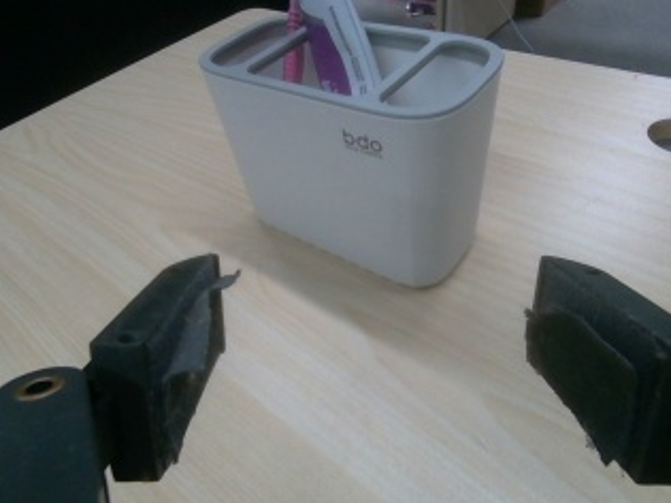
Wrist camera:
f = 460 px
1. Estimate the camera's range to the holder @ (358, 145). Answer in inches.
~8.0 inches.
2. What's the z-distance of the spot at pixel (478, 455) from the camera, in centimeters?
~19.9 centimeters.
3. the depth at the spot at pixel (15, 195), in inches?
~15.0 inches.
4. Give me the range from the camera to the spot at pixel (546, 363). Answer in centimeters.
~9.2 centimeters.
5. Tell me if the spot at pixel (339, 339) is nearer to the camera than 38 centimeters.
Yes.
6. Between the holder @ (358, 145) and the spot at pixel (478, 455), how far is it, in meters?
~0.144 meters.
